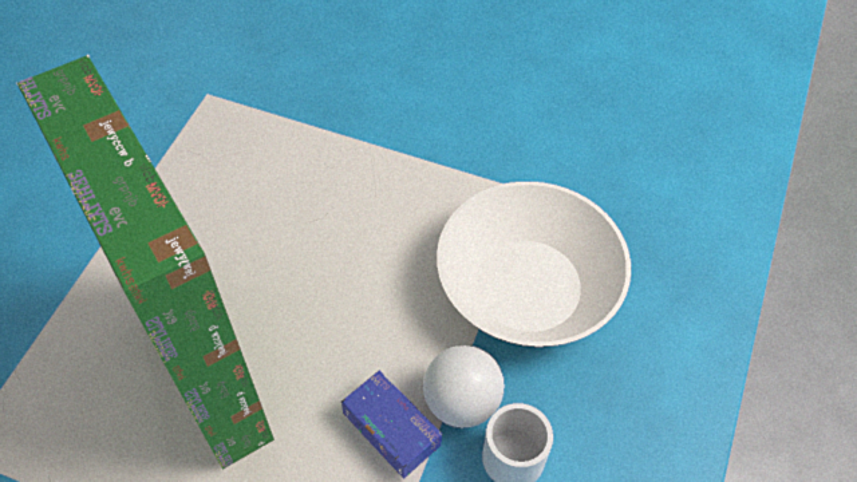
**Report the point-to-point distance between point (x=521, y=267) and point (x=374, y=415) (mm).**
177 mm.

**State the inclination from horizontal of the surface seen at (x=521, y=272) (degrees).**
0 deg.

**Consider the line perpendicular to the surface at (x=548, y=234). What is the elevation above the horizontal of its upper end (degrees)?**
39 deg.

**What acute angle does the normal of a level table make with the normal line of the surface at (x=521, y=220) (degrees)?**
52 deg.

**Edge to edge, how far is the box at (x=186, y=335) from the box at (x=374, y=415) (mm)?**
51 mm.

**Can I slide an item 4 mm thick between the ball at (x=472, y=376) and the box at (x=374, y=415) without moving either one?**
Yes.

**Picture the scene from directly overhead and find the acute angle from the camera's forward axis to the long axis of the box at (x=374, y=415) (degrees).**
44 deg.

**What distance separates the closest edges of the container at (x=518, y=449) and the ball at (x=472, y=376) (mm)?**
5 mm.

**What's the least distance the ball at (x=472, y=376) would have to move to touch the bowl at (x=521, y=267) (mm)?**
13 mm.

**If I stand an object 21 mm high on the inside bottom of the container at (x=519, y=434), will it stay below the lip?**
Yes.

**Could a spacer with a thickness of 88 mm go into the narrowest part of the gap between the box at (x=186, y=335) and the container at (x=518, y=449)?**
Yes.

